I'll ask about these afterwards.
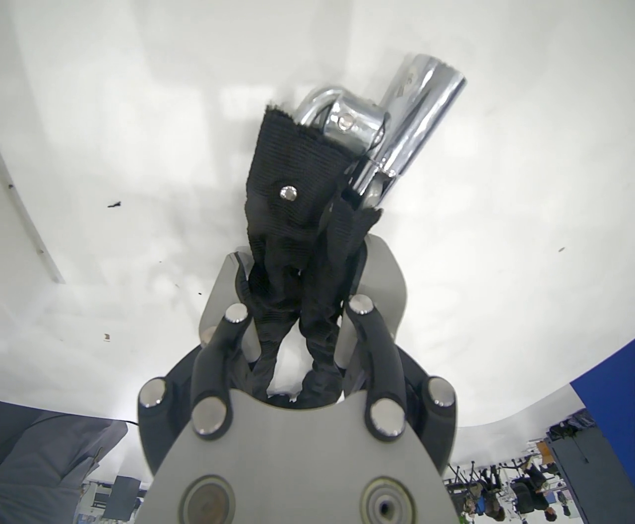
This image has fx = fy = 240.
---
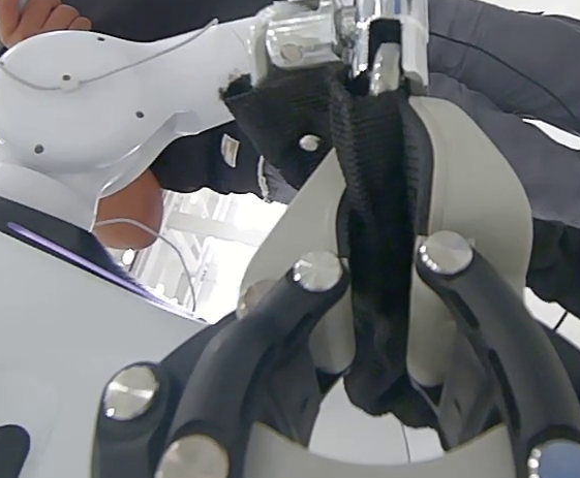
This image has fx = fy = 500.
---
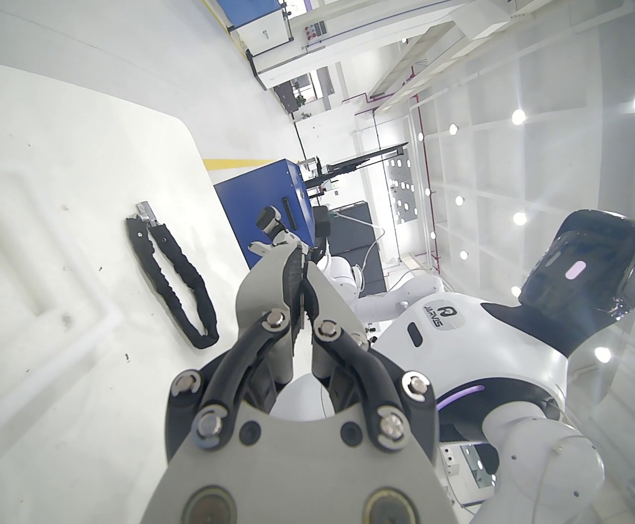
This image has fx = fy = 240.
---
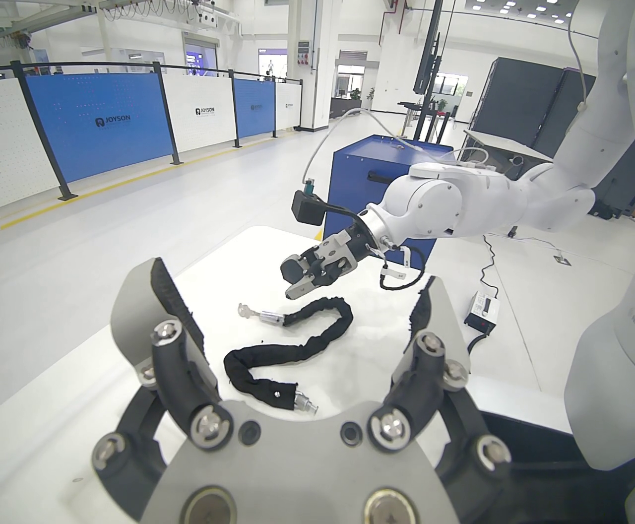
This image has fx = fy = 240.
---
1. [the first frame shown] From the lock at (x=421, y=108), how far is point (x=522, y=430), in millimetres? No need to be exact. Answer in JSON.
{"value_mm": 4297}
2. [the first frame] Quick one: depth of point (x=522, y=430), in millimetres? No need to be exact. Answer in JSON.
{"value_mm": 2658}
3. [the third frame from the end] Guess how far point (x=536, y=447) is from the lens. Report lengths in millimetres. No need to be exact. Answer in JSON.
{"value_mm": 59}
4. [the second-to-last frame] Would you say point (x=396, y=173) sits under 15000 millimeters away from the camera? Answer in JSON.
{"value": true}
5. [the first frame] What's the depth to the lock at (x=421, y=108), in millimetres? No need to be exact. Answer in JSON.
{"value_mm": 64}
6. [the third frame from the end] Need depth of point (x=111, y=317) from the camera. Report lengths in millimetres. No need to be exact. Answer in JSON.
{"value_mm": 341}
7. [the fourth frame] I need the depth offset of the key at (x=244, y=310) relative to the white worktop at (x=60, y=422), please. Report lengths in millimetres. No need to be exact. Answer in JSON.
{"value_mm": 223}
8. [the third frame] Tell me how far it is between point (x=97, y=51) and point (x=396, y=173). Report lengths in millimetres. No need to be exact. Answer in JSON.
{"value_mm": 6552}
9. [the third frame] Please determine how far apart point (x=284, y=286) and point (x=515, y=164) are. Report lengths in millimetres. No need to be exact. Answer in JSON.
{"value_mm": 5488}
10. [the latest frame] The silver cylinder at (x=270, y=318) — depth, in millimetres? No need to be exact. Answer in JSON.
{"value_mm": 461}
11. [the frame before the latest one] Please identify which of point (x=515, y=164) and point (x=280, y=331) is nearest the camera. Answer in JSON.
{"value": "point (x=280, y=331)"}
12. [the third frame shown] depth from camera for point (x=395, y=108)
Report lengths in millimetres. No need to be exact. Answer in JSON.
{"value_mm": 6545}
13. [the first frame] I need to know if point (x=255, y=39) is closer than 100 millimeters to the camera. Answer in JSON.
{"value": true}
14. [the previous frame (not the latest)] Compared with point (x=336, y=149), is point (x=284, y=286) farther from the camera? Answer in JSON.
{"value": false}
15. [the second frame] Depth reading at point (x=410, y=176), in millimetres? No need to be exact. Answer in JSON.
{"value_mm": 103}
